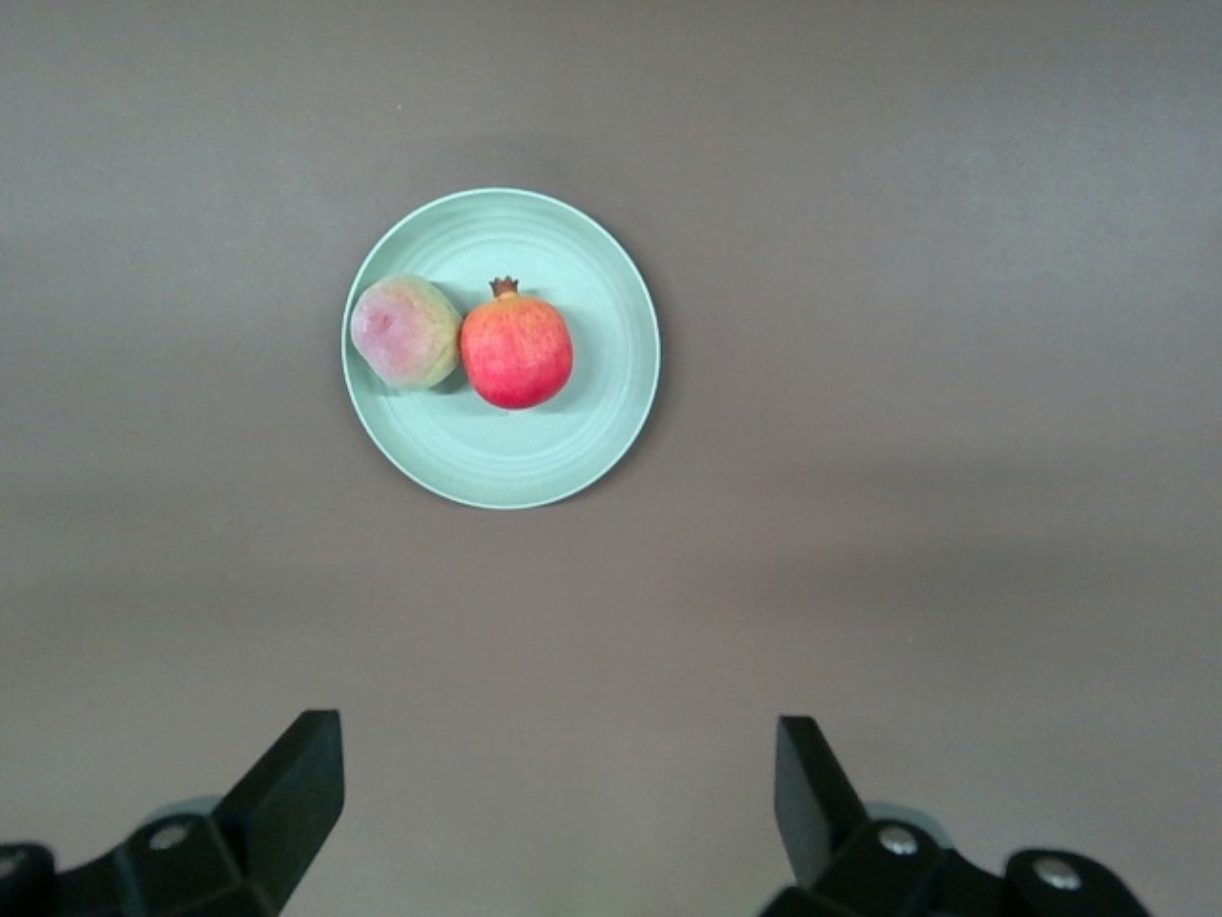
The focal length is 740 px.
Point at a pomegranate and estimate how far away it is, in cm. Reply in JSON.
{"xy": [518, 352], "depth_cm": 47.5}
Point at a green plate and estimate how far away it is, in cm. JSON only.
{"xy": [571, 430], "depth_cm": 55.2}
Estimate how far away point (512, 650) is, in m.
0.597
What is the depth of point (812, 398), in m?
0.552
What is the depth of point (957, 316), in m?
0.539
